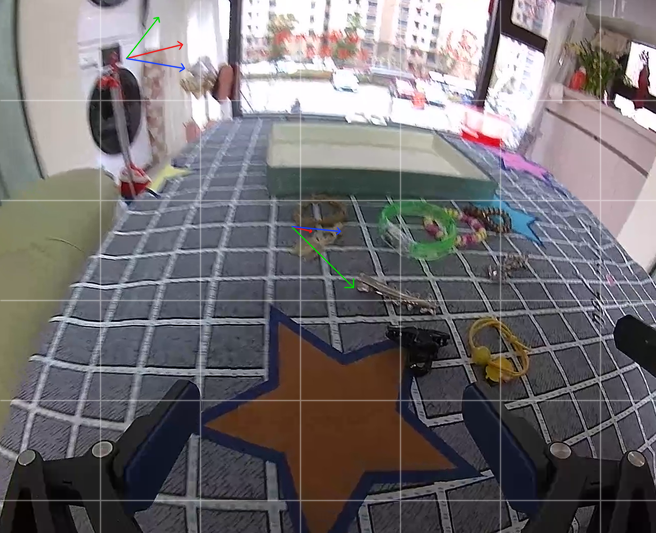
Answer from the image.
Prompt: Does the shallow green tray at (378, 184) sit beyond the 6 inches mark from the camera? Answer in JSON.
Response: {"estimate": true}

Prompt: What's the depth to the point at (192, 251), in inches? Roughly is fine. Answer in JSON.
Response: {"estimate_in": 10}

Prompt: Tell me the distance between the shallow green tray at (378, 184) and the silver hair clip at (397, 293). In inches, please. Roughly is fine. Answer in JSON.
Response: {"estimate_in": 6}

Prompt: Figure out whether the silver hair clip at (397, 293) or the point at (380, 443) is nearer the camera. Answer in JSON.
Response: {"estimate": "point at (380, 443)"}

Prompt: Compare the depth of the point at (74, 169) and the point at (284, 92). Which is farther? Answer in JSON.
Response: {"estimate": "point at (284, 92)"}

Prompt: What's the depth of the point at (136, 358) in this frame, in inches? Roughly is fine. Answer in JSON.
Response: {"estimate_in": 7}

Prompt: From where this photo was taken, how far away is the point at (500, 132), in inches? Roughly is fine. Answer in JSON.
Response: {"estimate_in": 68}

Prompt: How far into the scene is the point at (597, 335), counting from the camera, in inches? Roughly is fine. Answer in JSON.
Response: {"estimate_in": 8}

